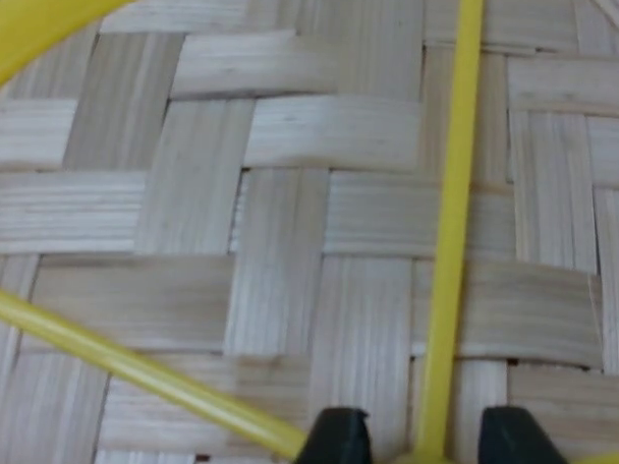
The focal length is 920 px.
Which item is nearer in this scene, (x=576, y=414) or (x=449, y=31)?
(x=576, y=414)

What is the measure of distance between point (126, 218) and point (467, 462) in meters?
0.062

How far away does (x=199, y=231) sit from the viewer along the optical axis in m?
0.139

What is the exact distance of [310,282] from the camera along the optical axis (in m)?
0.135

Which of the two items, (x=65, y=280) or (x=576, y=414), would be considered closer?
(x=576, y=414)

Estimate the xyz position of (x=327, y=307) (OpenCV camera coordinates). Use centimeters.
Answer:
(0.3, 1.1, 13.4)

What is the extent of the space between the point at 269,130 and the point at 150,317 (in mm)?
33

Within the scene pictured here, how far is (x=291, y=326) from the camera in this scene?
5.30 inches

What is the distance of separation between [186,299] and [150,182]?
0.062 feet

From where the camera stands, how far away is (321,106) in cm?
14.3

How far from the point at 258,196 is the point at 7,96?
4.3cm

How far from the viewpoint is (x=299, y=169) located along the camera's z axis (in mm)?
139

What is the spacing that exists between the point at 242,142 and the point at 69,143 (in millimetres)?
26

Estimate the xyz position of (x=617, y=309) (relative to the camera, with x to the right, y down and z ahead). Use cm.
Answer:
(3.9, 1.0, 11.5)

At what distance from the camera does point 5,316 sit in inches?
5.43

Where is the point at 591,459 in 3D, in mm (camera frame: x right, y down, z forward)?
(34, 28, 110)

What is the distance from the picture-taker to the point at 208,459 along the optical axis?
128 millimetres

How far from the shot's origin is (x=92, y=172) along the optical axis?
0.144 metres

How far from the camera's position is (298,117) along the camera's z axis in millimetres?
142

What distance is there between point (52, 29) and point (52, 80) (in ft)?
0.037
